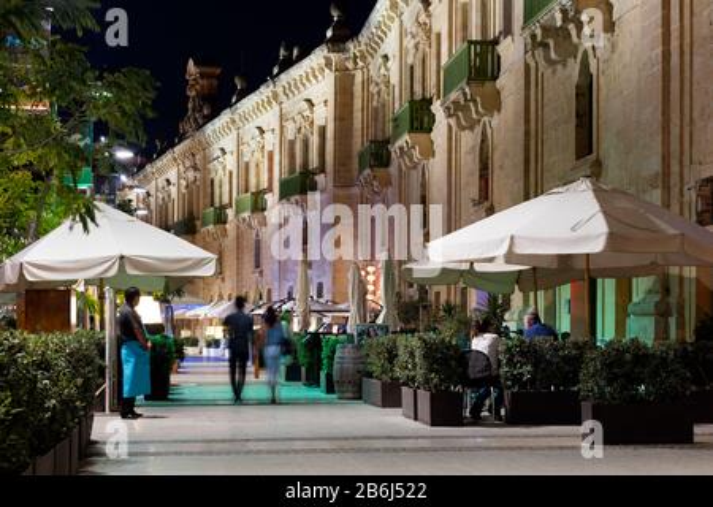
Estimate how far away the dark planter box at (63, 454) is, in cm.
1105.5
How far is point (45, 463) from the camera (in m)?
9.77
